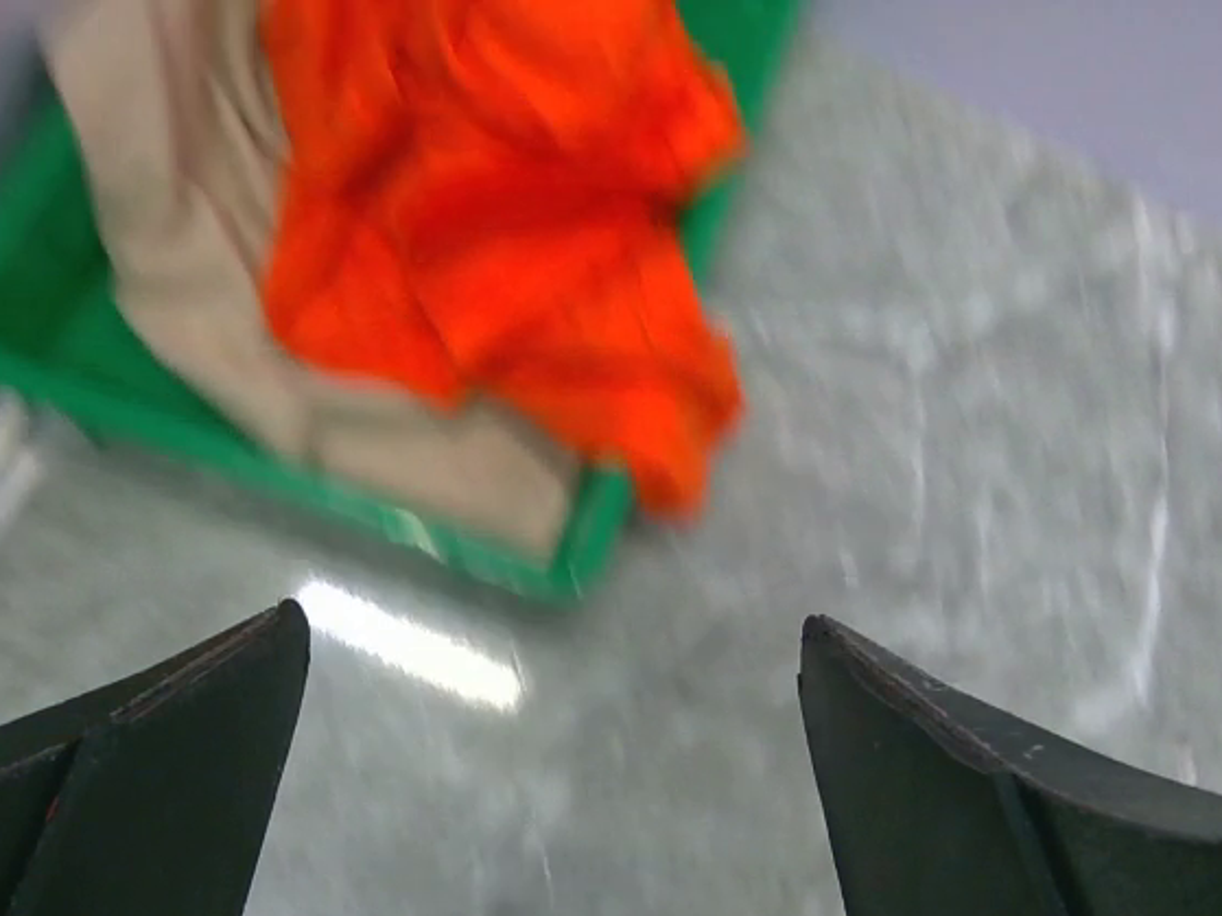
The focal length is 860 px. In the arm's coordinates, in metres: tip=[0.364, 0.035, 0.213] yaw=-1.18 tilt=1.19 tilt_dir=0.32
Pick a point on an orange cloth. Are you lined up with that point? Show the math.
Orange cloth: pixel (503, 158)
Spot straight below the gripper: (480, 721)
Error right in the image: about -0.006 m, ignoring height (the point only appears right of the landing spot because of the viewpoint)
Error up in the image: about 0.205 m
Image right, in the arm's axes = (cos(yaw), sin(yaw)) = (cos(-1.18), sin(-1.18)) = (0.381, -0.925)
Image up, in the arm's axes = (-sin(yaw), cos(yaw)) = (0.925, 0.381)
Move = error right * image right + error up * image up = -0.006 * (0.381, -0.925) + 0.205 * (0.925, 0.381) = (0.187, 0.084) m
Goal = tip + move = (0.364, 0.035) + (0.187, 0.084) = (0.551, 0.119) m
Length of the move = sqrt(0.187^2 + 0.084^2) = 0.205 m
Lined up (within 0.02 m)? 0.205 >= 0.02, so no
